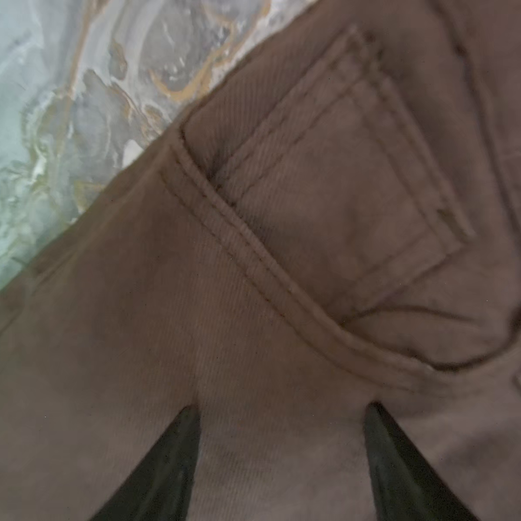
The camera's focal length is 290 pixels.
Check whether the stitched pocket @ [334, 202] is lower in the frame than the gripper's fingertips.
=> No.
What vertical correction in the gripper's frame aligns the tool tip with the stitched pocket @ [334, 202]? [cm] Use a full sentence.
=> In gripper coordinates, the vertical correction needed to align with the stitched pocket @ [334, 202] is 6.1 centimeters up.
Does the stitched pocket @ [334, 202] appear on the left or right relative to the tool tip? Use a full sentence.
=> Aligning the TCP with the stitched pocket @ [334, 202] requires a shift to the right.
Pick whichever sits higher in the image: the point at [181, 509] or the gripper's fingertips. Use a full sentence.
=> The gripper's fingertips are higher in the image.
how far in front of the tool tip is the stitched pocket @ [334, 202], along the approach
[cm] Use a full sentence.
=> Measured along the approach axis, the fingertips are short of the stitched pocket @ [334, 202] by 2.3 centimeters.
